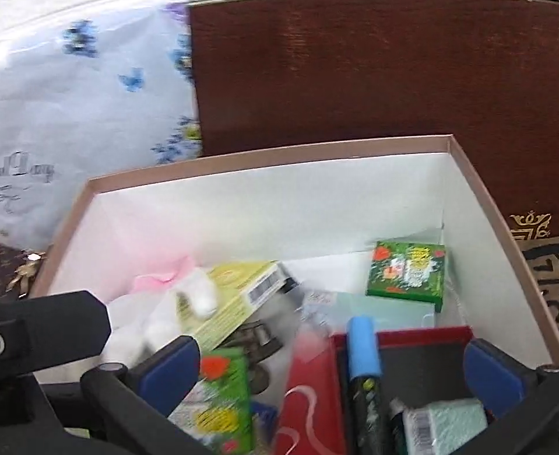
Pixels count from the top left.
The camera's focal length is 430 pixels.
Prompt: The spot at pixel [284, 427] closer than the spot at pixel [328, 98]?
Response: yep

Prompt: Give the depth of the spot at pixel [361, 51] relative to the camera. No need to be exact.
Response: about 30cm

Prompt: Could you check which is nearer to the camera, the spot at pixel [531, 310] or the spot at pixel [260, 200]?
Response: the spot at pixel [531, 310]

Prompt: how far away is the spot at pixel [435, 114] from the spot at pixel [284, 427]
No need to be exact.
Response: about 25cm

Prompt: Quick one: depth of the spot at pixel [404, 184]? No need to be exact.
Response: about 34cm

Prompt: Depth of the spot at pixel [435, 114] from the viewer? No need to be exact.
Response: about 32cm

